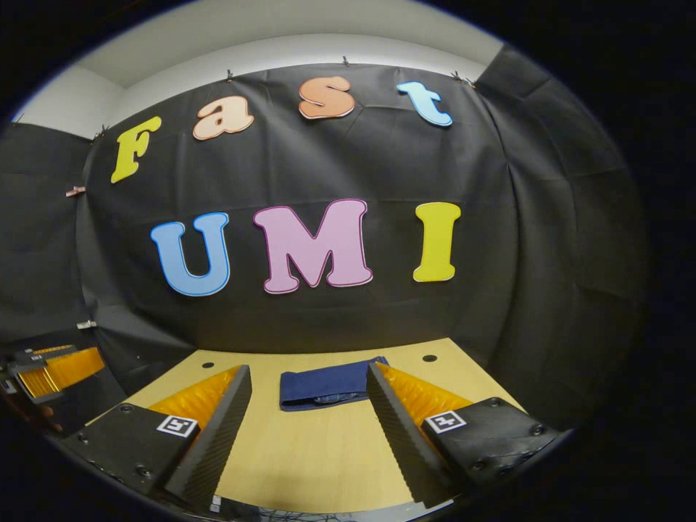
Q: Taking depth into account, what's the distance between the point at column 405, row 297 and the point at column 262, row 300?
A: 517 millimeters
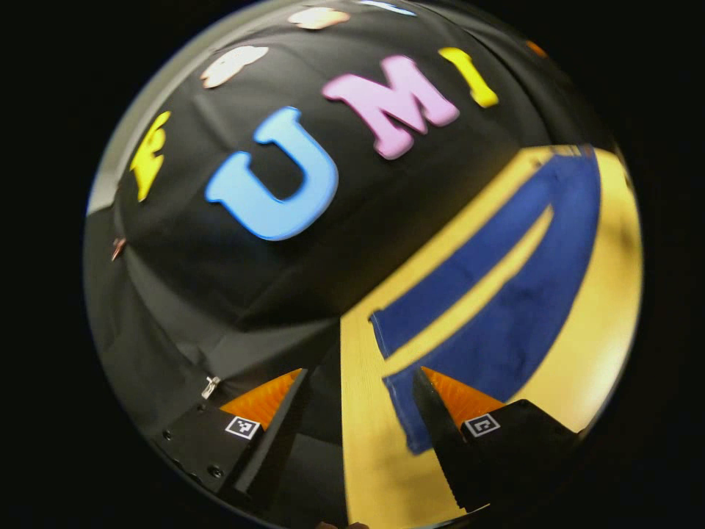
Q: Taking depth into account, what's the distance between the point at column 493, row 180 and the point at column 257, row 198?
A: 619 millimeters
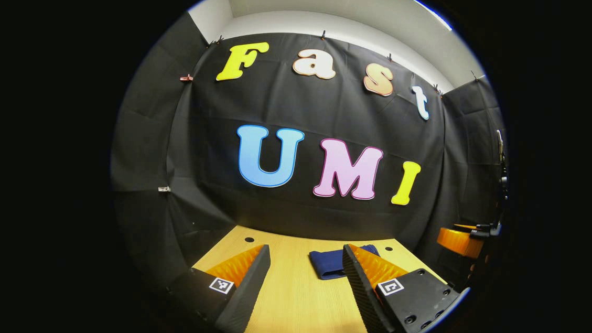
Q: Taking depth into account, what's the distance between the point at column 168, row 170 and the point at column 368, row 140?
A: 1133 millimeters
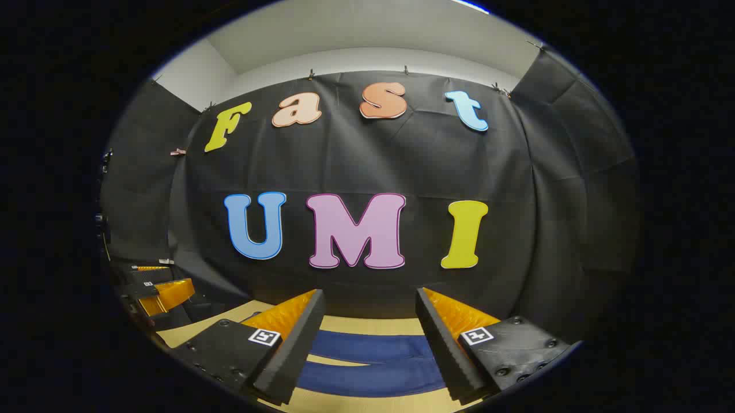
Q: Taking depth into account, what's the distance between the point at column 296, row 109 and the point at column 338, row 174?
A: 397 millimeters
